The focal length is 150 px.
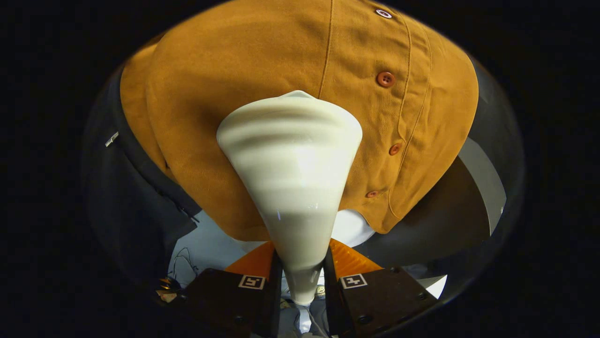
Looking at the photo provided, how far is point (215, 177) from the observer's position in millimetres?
120

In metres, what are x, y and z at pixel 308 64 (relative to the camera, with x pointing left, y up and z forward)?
(-0.003, 0.091, 0.081)

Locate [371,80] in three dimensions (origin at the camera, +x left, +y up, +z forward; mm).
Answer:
(-56, 90, 94)

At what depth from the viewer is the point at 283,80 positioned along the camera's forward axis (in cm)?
8.8

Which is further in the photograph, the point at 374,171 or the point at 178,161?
the point at 374,171

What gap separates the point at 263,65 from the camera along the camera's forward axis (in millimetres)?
76

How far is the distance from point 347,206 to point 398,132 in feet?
0.410

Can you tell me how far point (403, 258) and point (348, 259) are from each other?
0.254 metres

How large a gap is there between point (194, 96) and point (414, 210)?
0.364m

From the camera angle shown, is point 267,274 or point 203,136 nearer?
point 267,274

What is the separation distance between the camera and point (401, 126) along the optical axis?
0.129 metres

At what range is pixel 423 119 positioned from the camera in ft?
0.407

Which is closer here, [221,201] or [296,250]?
[296,250]

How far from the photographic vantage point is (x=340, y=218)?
225 millimetres

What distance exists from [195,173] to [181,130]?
0.046 m

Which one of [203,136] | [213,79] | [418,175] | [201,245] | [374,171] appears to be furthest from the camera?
[201,245]

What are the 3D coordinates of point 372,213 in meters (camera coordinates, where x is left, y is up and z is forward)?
(-0.113, -0.071, 0.225)

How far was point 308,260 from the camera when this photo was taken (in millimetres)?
97

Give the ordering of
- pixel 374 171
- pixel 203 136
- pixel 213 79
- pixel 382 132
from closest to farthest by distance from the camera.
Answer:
1. pixel 213 79
2. pixel 203 136
3. pixel 382 132
4. pixel 374 171

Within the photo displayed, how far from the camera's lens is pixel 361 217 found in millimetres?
238

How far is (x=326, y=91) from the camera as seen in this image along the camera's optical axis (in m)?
0.099

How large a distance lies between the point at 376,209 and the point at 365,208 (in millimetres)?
24

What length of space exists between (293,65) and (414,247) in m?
0.358
